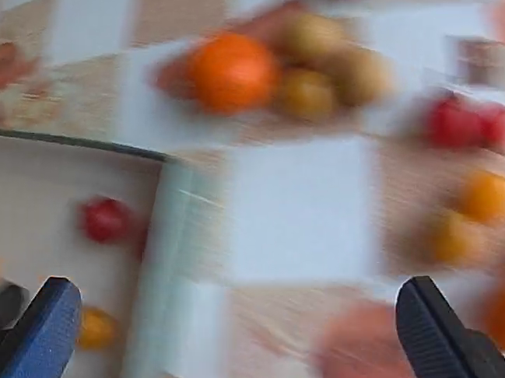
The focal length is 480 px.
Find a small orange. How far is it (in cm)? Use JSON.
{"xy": [233, 72], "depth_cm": 20.1}
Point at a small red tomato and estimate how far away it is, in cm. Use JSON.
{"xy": [103, 216], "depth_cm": 21.3}
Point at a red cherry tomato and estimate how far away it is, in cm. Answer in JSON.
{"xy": [502, 121], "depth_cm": 16.8}
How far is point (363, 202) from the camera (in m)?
0.20
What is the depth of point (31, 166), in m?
0.26
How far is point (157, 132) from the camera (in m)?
0.24
